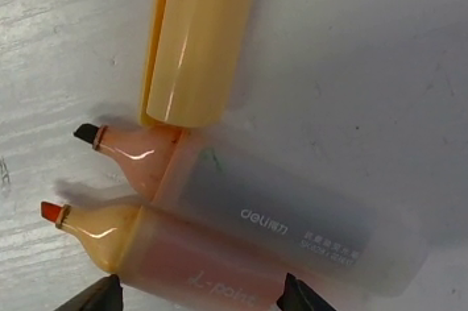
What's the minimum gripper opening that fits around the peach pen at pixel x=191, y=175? 2.2 cm
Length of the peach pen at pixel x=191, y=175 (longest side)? 10.8 cm
